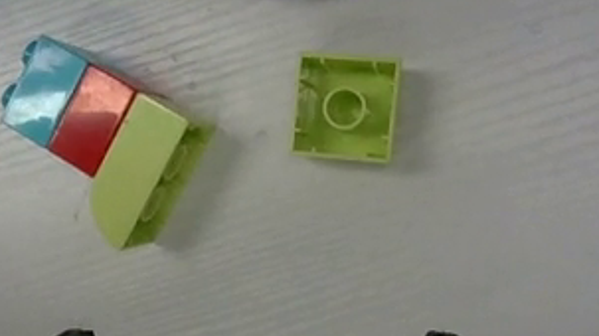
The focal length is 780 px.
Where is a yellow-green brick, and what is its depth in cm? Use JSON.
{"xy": [155, 153], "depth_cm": 24.1}
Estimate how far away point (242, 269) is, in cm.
27.0
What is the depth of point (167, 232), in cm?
27.5
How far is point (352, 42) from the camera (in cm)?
25.5
